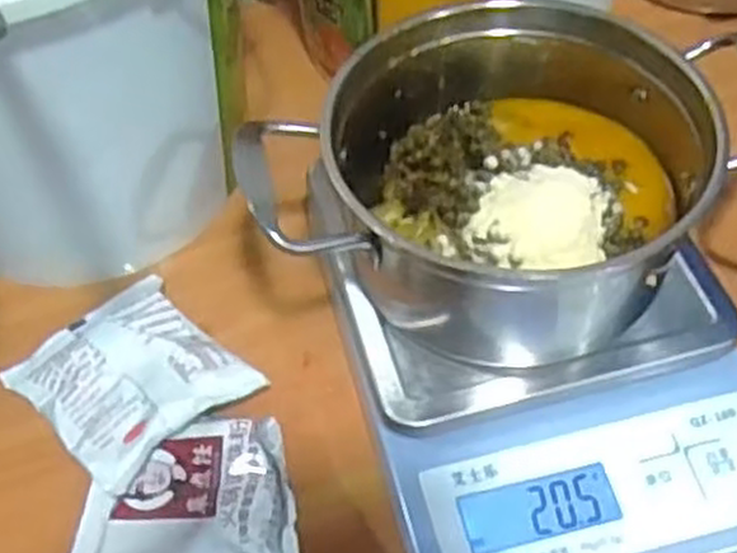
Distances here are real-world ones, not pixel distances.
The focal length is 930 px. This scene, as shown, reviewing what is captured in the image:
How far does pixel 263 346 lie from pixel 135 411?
0.221ft

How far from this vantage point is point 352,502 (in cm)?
38.5

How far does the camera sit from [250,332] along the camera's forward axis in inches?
17.16

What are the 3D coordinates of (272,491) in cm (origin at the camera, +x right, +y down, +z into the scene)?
(-3.8, 8.4, 36.1)

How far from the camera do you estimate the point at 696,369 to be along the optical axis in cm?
38.7

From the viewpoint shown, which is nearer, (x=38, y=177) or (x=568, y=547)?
(x=568, y=547)

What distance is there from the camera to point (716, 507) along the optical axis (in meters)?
0.359

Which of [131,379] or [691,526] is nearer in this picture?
[691,526]

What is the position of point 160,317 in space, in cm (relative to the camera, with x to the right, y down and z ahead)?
(-9.5, 1.9, 41.9)

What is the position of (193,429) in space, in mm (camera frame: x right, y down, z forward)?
(-73, 64, 385)

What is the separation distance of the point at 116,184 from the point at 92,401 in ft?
0.316

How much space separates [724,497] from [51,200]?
30.6 centimetres

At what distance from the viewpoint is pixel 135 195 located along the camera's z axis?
421mm

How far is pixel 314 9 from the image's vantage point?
1.658 feet

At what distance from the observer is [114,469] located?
14.87 inches

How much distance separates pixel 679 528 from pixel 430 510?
0.095 m

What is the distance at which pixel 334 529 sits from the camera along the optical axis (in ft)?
1.234

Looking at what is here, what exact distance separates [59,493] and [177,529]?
0.071 m

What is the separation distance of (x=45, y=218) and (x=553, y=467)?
248 millimetres

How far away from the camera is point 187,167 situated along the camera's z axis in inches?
17.04
